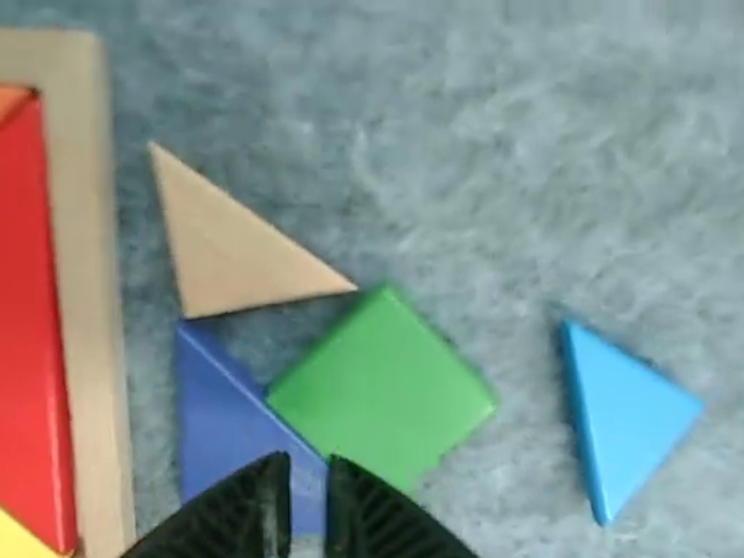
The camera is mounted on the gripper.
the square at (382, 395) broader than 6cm No.
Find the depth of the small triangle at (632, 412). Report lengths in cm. Roughly 13.8cm from the viewpoint.
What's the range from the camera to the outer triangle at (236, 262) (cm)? Approximately 12.8cm.
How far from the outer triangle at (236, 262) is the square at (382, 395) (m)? 0.040m or so.
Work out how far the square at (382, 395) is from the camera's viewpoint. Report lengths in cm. The depth is 13.5cm.
